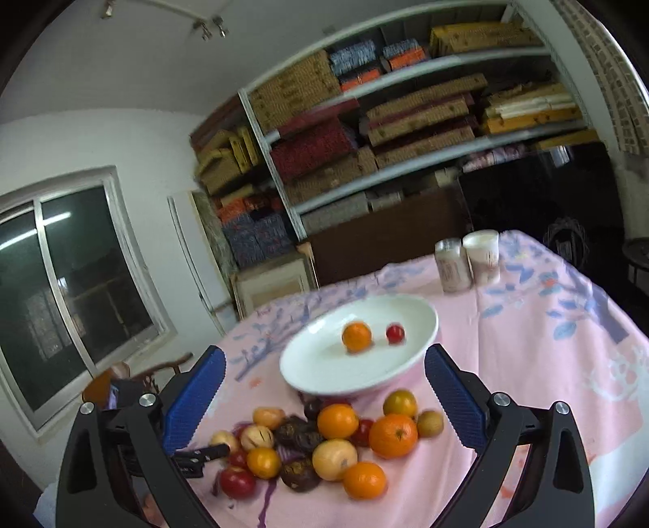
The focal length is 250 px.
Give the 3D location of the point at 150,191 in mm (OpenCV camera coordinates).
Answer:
(-1145, -554, 1265)

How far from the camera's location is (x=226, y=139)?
4.754 ft

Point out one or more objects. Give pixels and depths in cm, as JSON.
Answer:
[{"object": "plate", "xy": [325, 366], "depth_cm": 37.8}]

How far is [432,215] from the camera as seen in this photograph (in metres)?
1.104

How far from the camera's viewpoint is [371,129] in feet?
3.631

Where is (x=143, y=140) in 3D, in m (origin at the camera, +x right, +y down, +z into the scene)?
(-1.275, -0.956, 1.202)

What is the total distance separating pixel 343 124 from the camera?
109.9cm

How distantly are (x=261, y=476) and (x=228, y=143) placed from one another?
183.2 centimetres

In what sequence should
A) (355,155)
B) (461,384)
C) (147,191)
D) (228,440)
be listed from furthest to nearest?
1. (147,191)
2. (355,155)
3. (228,440)
4. (461,384)

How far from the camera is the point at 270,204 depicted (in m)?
1.688

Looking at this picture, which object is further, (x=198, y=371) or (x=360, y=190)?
(x=360, y=190)

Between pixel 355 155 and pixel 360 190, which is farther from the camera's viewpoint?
pixel 360 190

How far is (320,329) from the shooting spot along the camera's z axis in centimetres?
47.9

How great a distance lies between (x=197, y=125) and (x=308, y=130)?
49.82 inches

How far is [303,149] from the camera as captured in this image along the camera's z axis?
1.154m

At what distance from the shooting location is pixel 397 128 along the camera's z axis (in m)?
1.022

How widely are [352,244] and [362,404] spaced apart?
3.557 feet

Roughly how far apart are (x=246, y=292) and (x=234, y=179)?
2.558ft
